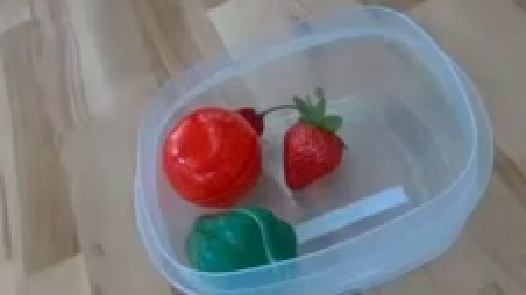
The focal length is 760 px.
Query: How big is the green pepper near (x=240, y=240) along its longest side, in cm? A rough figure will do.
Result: Approx. 5 centimeters.
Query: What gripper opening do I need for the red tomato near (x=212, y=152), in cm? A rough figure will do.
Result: Approx. 5 centimeters.
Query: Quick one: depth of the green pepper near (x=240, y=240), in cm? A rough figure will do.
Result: Approx. 36 centimeters.
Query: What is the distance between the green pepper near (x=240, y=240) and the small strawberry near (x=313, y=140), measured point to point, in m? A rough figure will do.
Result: Approx. 0.08 meters.
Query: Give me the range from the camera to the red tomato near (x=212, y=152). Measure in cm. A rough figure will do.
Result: Approx. 40 centimeters.
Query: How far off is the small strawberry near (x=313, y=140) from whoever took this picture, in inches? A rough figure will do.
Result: Approx. 16 inches.
